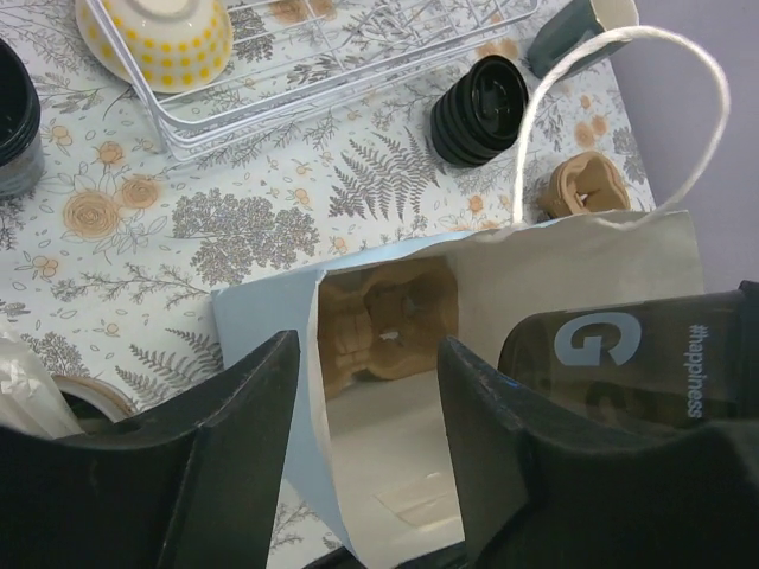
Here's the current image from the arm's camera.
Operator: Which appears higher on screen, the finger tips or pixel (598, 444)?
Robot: In the picture, the finger tips appear higher than pixel (598, 444).
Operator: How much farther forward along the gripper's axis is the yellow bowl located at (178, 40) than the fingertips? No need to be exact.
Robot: 30 cm along the approach axis.
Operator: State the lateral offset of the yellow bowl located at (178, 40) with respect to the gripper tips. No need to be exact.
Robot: Roughly 15 cm left for the yellow bowl located at (178, 40).
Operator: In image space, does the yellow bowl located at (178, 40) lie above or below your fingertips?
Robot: In the photo, the yellow bowl located at (178, 40) is above the fingertips.
